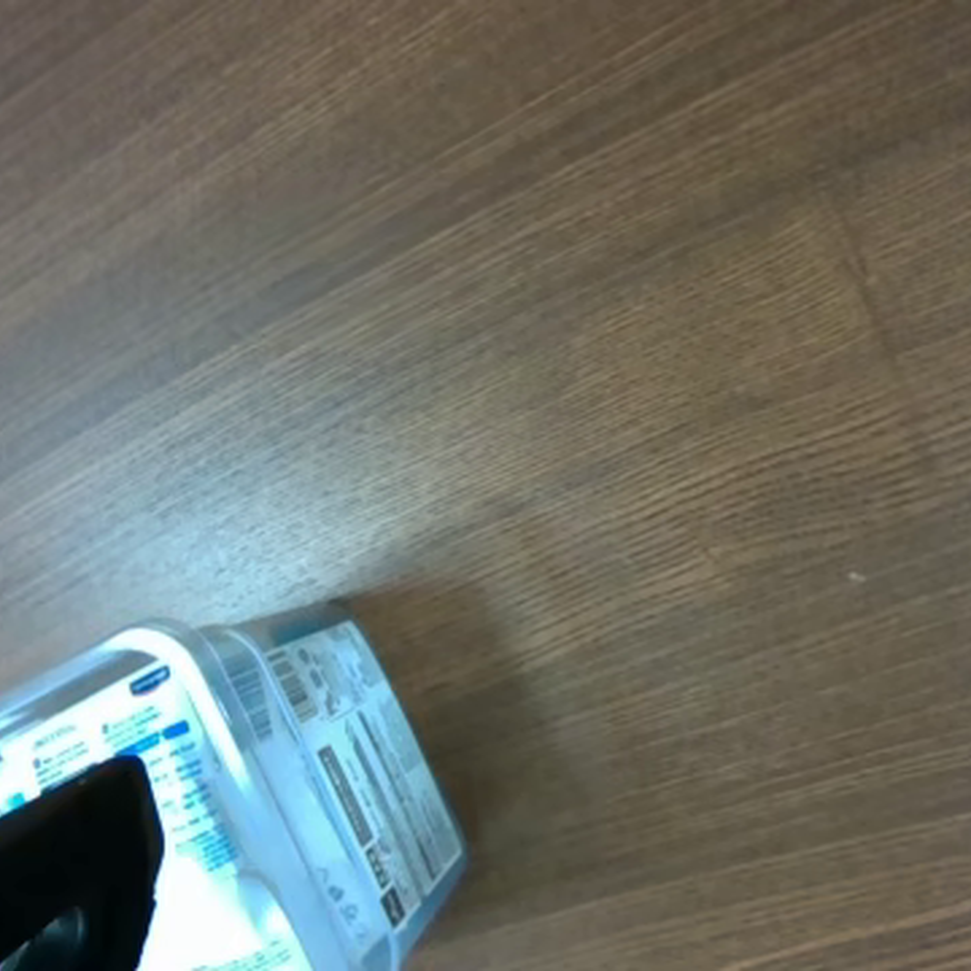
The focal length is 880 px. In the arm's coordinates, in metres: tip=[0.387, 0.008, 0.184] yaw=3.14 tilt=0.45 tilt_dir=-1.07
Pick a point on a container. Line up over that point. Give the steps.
Container: at (311, 875)
Going straight down, the gripper lands at: (735, 568)
Offset right in the image ≈ -0.104 m
Offset up in the image ≈ -0.075 m
Image right, in the arm's axes = (cos(yaw), sin(yaw)) = (cos(3.14), sin(3.14)) = (-1.000, 0.002)
Image up, in the arm's axes = (-sin(yaw), cos(yaw)) = (-0.002, -1.000)
Move = offset right × image right + offset up × image up = -0.104 × (-1.000, 0.002) + (-0.075) × (-0.002, -1.000) = (0.104, 0.075) m
New position = tip + move = (0.387, 0.008) + (0.104, 0.075) = (0.491, 0.083) m
Distance to move = √(0.104² + 0.075²) = 0.128 m
Lined up to begin with (within 0.02 m)? 0.128 ≥ 0.02, so no
